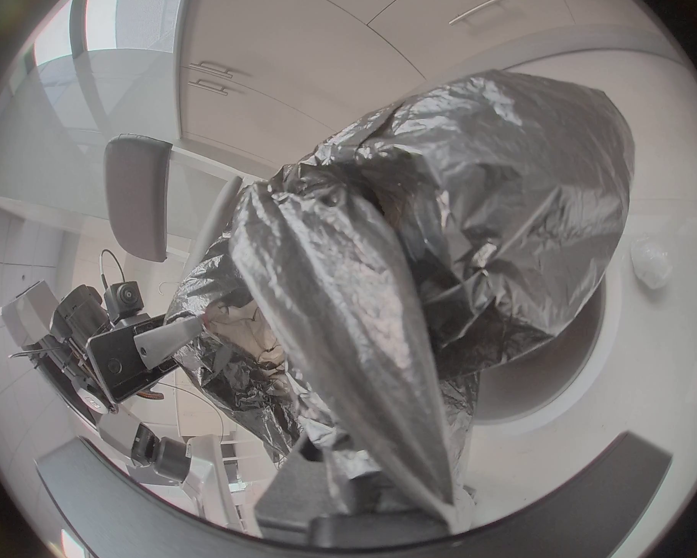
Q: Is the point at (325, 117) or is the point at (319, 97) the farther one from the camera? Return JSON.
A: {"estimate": "point at (325, 117)"}
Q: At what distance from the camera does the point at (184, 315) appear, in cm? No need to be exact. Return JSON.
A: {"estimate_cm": 10}
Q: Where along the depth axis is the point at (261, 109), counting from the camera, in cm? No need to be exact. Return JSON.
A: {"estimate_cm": 55}
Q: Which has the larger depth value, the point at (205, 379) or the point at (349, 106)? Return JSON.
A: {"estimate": "point at (349, 106)"}
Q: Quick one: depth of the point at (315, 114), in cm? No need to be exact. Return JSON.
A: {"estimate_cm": 58}
